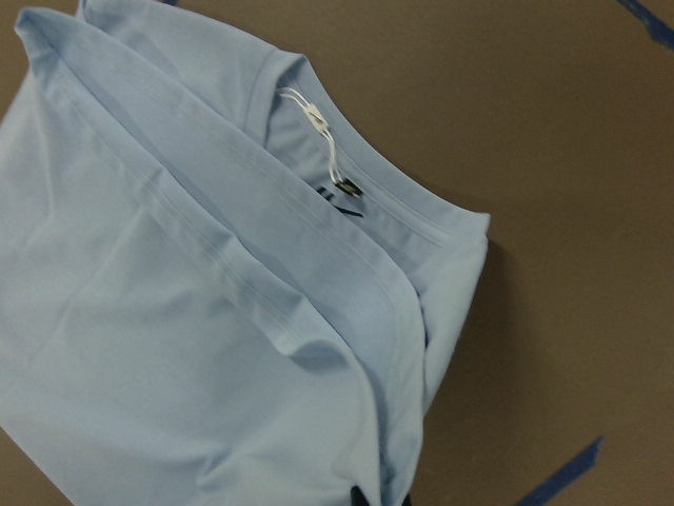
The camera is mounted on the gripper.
Looking at this photo, what's the depth of the spot at (245, 189)? Give it in centimeters. Tell me briefly. Answer: I'd estimate 32.6cm.
How far is the spot at (283, 263) from where the picture was taken? Give it in centimeters. Tell me briefly. Answer: Approximately 31.4cm.
How much distance separates the camera from the spot at (260, 425)? Give it in centimeters. Tell me briefly. Answer: Roughly 30.6cm.
